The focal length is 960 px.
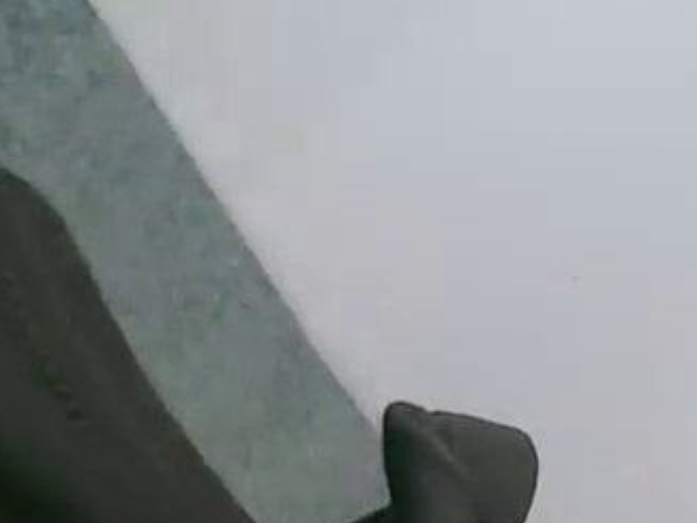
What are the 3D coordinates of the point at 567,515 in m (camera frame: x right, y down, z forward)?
(0.112, 0.131, 0.482)

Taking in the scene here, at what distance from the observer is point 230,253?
0.450 meters

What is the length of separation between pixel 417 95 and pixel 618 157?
3.55 inches

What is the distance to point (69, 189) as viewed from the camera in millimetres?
396

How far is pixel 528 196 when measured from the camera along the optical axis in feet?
1.380

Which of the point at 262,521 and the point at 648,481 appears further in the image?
the point at 648,481

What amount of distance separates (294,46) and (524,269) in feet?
0.453

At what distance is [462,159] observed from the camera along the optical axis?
1.398 feet

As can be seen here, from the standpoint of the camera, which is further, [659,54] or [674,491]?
[674,491]

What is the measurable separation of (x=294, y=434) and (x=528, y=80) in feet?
0.601

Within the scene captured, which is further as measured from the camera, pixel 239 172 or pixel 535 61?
pixel 239 172

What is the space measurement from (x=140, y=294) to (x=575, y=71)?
0.641 ft

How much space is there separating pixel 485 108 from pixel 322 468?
6.89 inches

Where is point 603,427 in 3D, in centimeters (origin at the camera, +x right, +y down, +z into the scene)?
(12.3, 8.0, 45.2)

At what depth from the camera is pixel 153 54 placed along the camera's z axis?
45.8cm

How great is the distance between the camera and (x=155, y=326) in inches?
15.73

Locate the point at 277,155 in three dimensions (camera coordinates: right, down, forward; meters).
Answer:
(-0.031, -0.048, 0.460)

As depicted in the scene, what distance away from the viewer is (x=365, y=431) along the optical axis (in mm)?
471

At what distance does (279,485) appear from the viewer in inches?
16.31

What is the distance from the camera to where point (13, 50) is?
15.90 inches

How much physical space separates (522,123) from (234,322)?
0.496ft
